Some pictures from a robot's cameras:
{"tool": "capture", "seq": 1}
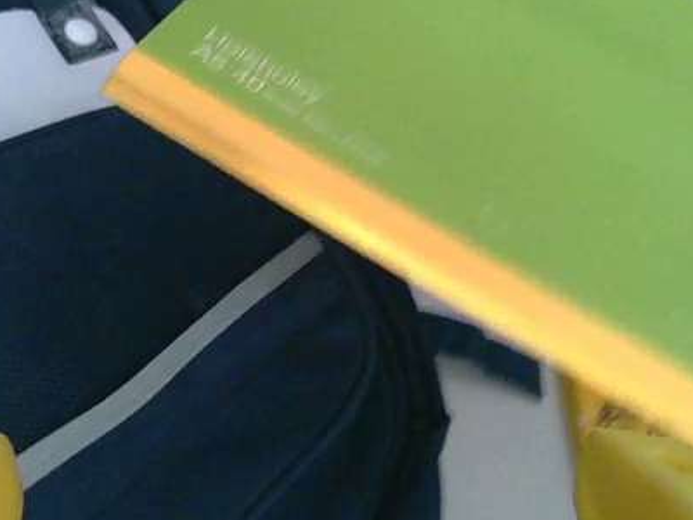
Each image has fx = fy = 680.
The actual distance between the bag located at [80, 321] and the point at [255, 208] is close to eight centimetres.
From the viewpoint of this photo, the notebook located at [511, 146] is sixteen centimetres away.
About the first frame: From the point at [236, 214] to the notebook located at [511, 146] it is thirteen centimetres.
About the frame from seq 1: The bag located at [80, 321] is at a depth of twenty-two centimetres.
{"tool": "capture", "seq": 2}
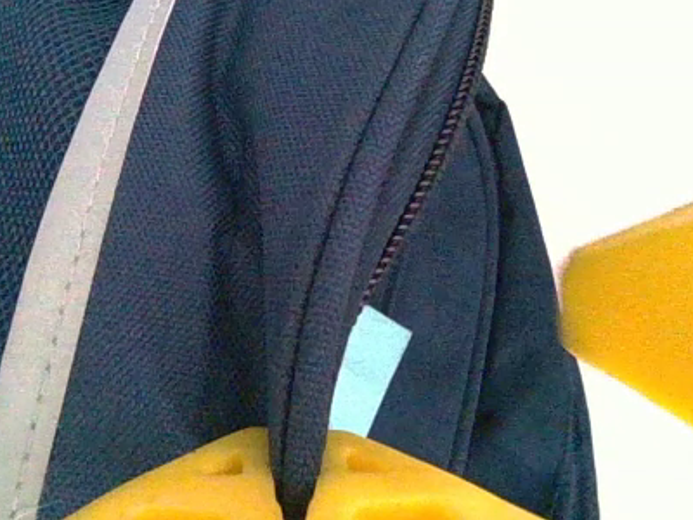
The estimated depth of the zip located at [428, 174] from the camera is ten centimetres.
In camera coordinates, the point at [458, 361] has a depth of nineteen centimetres.
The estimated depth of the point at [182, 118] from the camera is eleven centimetres.
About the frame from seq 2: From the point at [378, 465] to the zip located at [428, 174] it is four centimetres.
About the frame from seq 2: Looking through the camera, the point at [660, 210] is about thirty-four centimetres away.
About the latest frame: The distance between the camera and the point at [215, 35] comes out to eleven centimetres.
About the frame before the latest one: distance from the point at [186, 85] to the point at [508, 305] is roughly eight centimetres
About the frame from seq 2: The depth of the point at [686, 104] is thirty-seven centimetres.
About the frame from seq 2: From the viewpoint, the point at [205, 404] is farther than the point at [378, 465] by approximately three centimetres.
